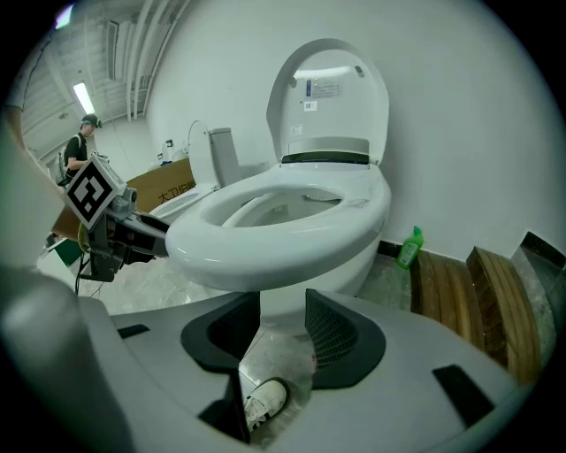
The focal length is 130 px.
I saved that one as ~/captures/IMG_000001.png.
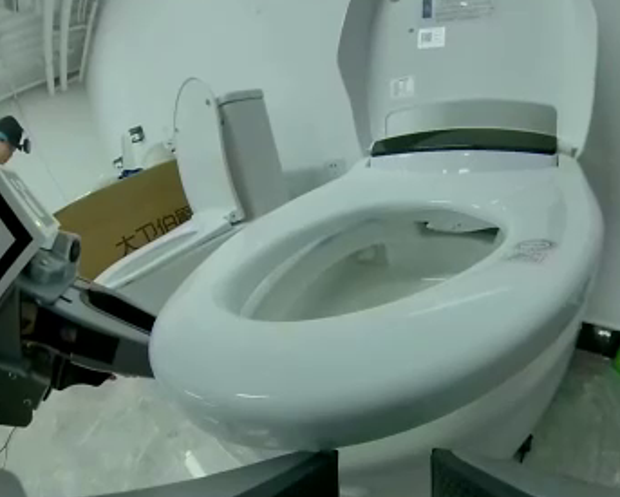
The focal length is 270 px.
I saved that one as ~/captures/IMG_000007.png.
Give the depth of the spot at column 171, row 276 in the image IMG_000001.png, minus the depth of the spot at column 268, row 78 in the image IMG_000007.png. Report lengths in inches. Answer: -10.1 inches
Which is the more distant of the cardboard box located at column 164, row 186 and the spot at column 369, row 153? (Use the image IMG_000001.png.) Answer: The cardboard box located at column 164, row 186
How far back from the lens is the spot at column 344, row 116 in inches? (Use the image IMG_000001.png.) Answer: 14.3 inches
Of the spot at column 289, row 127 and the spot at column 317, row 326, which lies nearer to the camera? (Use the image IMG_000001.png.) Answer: The spot at column 317, row 326
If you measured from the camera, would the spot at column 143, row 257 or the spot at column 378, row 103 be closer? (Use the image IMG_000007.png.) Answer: The spot at column 378, row 103
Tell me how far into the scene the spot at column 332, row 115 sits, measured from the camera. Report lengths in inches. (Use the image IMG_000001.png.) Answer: 15.1 inches
